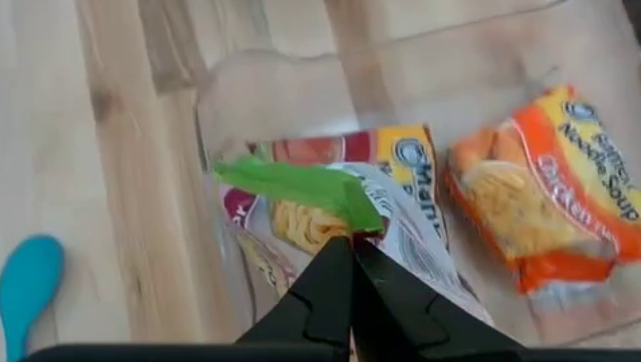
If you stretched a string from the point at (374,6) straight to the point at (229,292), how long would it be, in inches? 9.0 in.
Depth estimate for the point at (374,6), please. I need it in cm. 32.5 cm.
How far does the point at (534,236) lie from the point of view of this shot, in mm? 252 mm.
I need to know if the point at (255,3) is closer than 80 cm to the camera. Yep.
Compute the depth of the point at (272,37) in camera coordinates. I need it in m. 0.314 m.
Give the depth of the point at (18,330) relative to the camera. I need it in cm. 25.3 cm.
